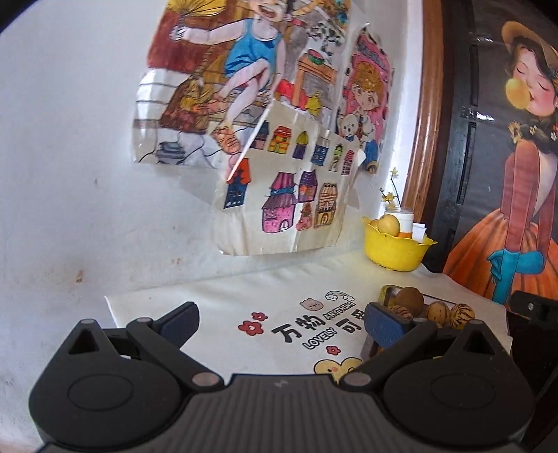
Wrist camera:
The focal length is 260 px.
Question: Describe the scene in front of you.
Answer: Your black gripper is reaching toward a white surface printed with small dark and red designs, where a dark tray holds several round brownish items. Behind it is a yellow tub with things in it, and colorful cartoon-style pictures hang on the pale wall to the left. At the right, a dark panel shows a large painted figure in a hat and an orange garment.

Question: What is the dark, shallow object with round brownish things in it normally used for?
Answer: Holding or carrying items

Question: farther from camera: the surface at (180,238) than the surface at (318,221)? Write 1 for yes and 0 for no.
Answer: 0

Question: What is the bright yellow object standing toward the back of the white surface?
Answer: It is a yellow tub with some items inside.

